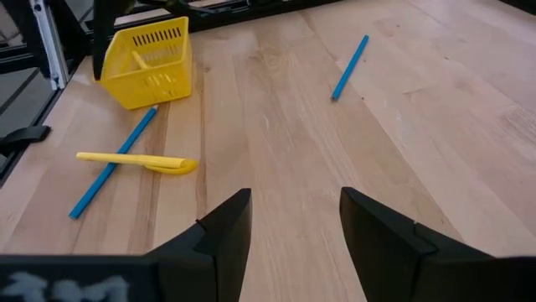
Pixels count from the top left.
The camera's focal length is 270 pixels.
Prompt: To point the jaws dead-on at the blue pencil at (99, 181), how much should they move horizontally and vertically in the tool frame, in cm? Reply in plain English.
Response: Aligning the claw with the blue pencil at (99, 181) in the end effector's frame takes 18.6 centimeters left and 7.0 centimeters down.

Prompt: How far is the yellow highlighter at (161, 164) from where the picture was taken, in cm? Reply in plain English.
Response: The yellow highlighter sits about 26.7 centimeters away.

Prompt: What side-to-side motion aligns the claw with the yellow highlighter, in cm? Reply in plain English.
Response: 11.8 centimeters left.

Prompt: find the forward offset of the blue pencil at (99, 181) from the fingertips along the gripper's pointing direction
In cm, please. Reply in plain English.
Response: The blue pencil at (99, 181) is 15.2 centimeters ahead.

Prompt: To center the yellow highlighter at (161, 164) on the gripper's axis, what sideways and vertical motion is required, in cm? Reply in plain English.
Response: It's 11.8 centimeters left and 4.9 centimeters down in the gripper's frame.

